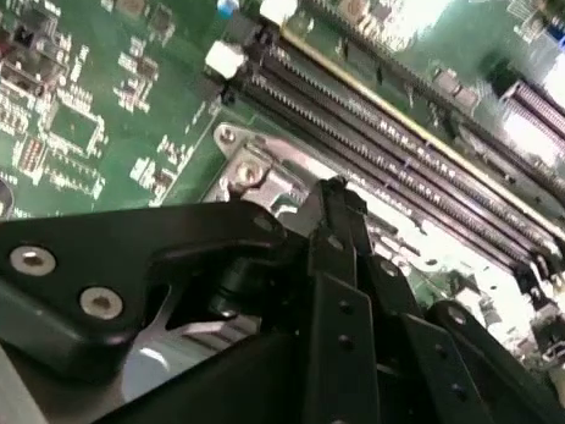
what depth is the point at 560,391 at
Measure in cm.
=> approximately 21.7 centimetres
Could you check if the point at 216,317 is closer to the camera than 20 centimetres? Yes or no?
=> yes
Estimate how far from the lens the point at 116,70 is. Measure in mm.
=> approximately 156 millimetres
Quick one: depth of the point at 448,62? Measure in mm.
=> approximately 145 millimetres
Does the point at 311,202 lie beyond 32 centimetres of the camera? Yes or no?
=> no
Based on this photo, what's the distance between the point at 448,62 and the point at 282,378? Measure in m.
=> approximately 0.110 metres
